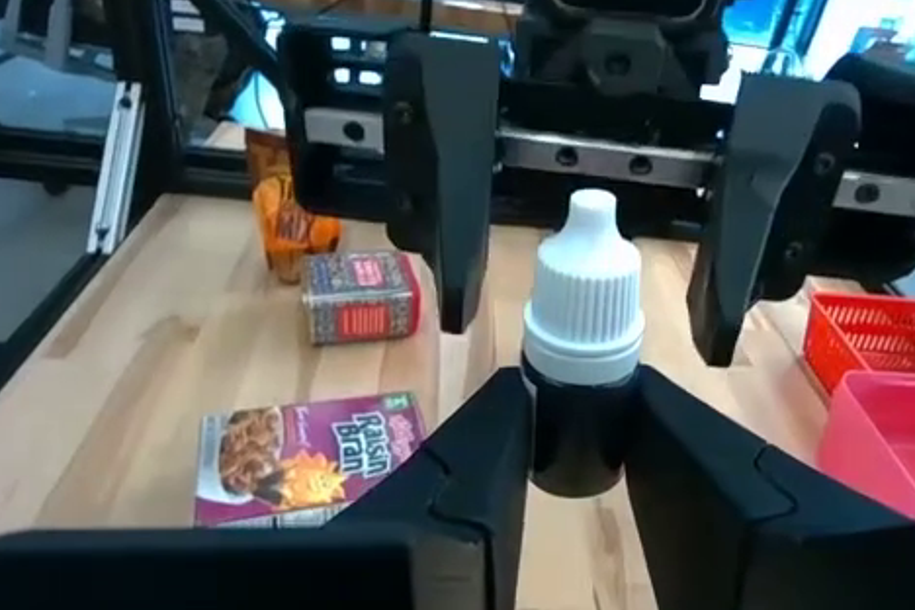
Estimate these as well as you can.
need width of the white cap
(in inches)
0.6 inches

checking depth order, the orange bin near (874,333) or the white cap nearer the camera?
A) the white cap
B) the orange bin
A)

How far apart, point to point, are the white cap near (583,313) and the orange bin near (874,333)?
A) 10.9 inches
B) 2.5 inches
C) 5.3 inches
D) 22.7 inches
D)

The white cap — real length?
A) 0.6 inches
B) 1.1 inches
B)

